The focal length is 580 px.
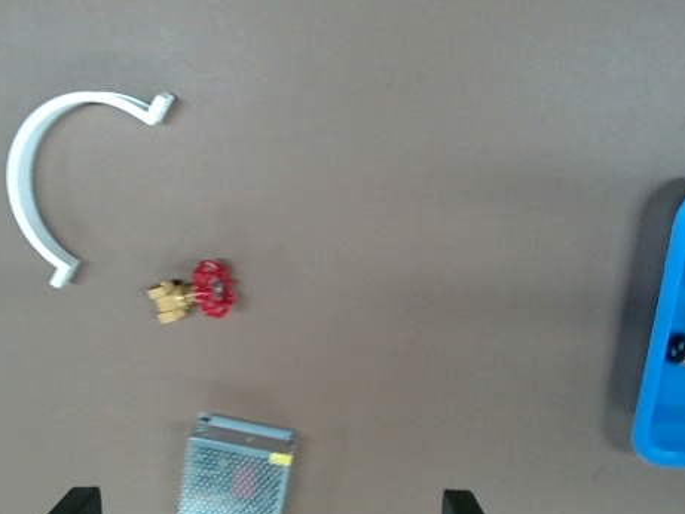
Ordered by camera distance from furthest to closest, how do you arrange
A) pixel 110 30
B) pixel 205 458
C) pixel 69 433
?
pixel 69 433
pixel 205 458
pixel 110 30

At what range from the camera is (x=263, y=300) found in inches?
20.91

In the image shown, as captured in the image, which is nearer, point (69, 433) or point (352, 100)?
point (352, 100)

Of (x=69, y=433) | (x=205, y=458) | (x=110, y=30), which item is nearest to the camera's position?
(x=110, y=30)

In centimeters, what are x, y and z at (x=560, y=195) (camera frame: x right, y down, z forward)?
(18.7, -5.2, 51.1)

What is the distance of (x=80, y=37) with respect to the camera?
1.571 ft

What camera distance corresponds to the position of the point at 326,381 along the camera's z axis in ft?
1.803

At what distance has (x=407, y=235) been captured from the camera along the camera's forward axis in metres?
0.518

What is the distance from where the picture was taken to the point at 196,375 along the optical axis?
1.801ft

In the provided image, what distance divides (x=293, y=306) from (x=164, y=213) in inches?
5.67

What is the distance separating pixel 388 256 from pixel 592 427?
0.265 metres

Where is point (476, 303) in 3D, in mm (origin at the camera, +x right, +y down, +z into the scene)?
(122, 43, 533)

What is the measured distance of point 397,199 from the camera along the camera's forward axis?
20.11 inches

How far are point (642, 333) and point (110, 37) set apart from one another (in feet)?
1.755

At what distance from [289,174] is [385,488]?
0.329 m

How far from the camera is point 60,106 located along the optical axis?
18.76 inches

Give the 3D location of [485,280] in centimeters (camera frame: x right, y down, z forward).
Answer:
(12.8, 2.2, 52.8)

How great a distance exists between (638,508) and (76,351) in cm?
58.7

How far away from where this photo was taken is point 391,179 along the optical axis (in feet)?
1.661

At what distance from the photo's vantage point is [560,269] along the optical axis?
52.6 cm

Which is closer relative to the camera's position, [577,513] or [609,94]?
[609,94]

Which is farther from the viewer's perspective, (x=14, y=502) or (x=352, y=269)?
(x=14, y=502)

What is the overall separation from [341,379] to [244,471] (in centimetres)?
12.8
